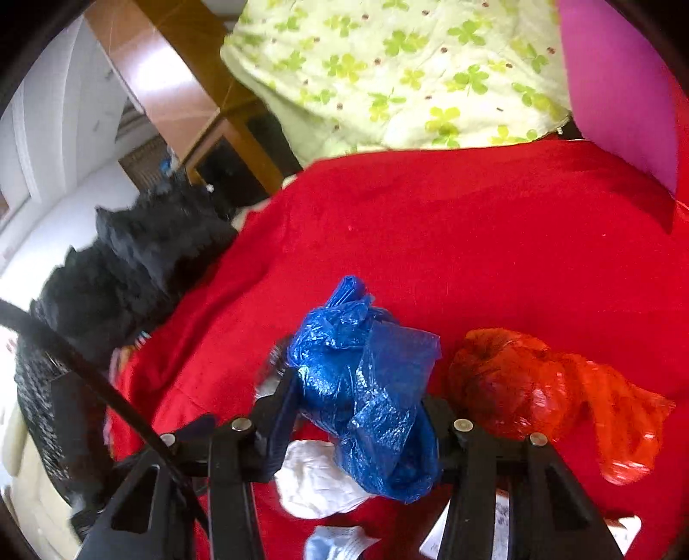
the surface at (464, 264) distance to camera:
234 mm
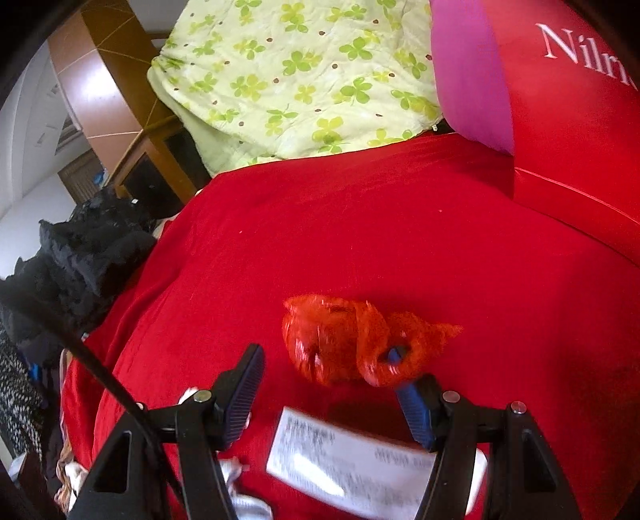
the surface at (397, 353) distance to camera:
106 mm
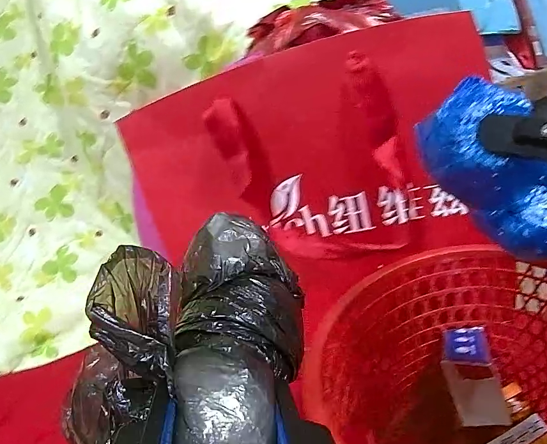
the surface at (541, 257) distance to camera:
155 mm
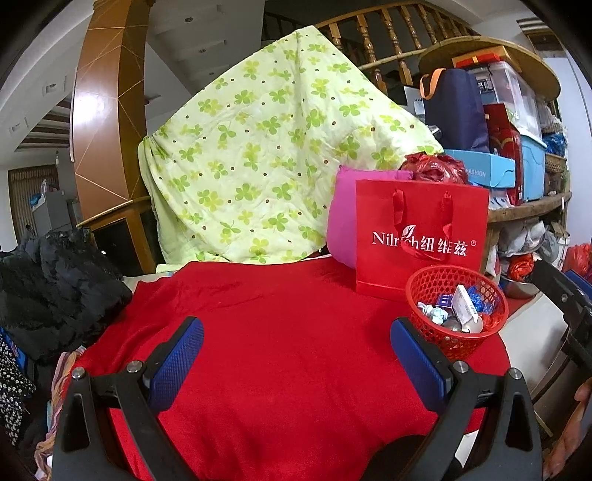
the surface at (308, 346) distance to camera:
503 mm
